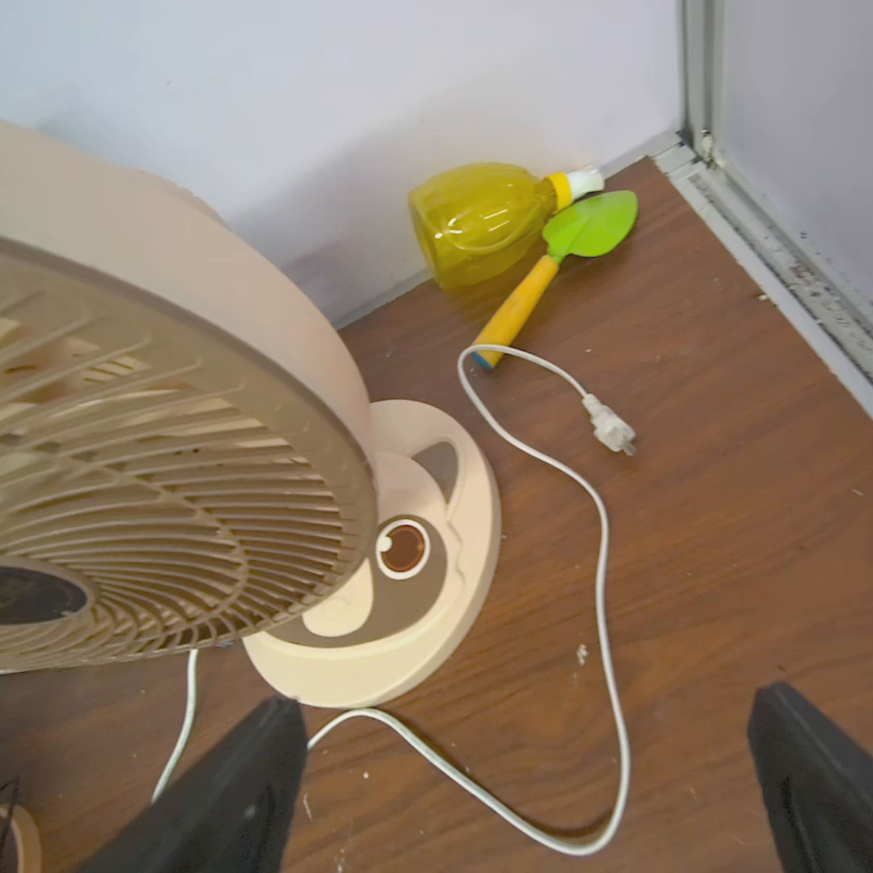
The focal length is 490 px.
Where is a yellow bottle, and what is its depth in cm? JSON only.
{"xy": [481, 210], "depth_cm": 40.4}
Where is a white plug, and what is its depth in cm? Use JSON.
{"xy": [612, 428], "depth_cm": 33.4}
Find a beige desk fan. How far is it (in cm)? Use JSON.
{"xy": [102, 465], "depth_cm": 13.0}
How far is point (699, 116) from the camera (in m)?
0.475
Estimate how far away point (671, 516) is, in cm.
31.7
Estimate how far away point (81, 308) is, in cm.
9.7
